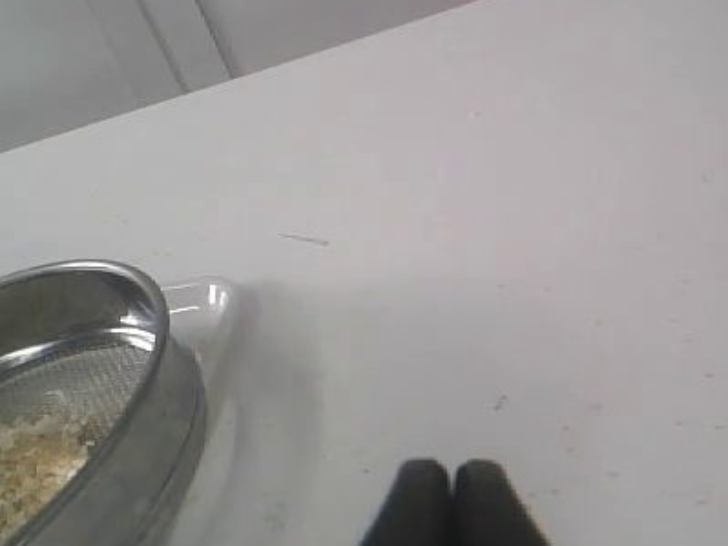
Between pixel [230, 484] and pixel [53, 103], which is at greater depth?
Pixel [53, 103] is farther.
What's the camera depth reading for the sieve located at [154, 448]? Report lengths in m.
Estimated at 0.348 metres.
Please report the distance between the lens and pixel [332, 94]. Report lengths in m.
0.661 metres or so.
How far does pixel [707, 234] lie from the point of view of this shot? Report lengths in m.
Somewhere near 0.408 metres.
Give me the range from the camera to pixel [52, 163]. Report lengths in m.
Its depth is about 0.700 metres.
Could you estimate how far pixel [258, 21] is from the camera? Report lengths in m.
Depth: 1.003 metres.
Estimate depth: pixel [356, 304]. Report lengths in m.
0.449 metres from the camera.
I'd like to know the distance between pixel [356, 304] and pixel [707, 234]. Report lengths in m.
About 0.171 metres.
